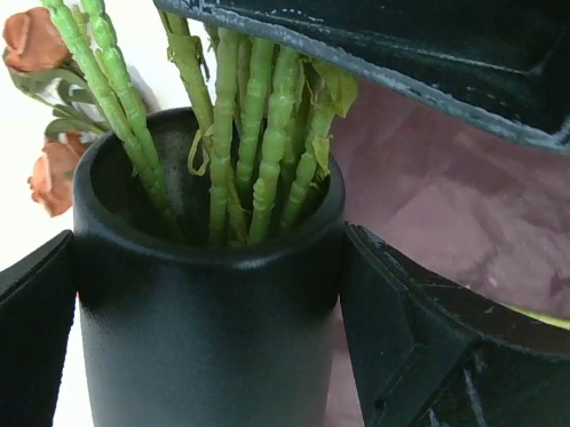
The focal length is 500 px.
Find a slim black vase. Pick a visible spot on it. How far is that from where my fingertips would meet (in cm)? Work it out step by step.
Where the fingertips would meet: pixel (215, 239), depth ≈ 14.9 cm
Slim black vase: pixel (208, 326), depth ≈ 11.4 cm
Forward = object depth - fingertip depth = 11.4 - 14.9 = -3.5 cm
Right of the fingertips ≈ -0.2 cm
Down from the fingertips ≈ 1.6 cm
Straight-line distance = √(forward² + right² + down²) = √((-3.5)² + (-0.2)² + 1.6²) = 3.9 cm
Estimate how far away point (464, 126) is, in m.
0.257
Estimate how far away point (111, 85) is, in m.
0.124
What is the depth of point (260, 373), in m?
0.122
